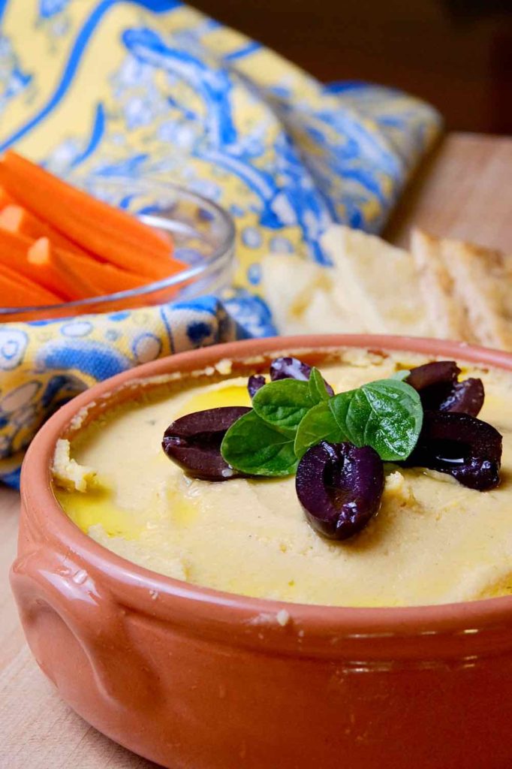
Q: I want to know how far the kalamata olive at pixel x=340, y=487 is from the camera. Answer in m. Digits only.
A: 0.281
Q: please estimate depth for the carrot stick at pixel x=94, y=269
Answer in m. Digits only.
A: 0.436
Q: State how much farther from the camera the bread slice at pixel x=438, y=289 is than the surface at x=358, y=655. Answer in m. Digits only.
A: 0.200
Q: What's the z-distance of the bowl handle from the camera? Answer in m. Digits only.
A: 0.265
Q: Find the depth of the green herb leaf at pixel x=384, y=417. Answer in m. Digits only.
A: 0.295
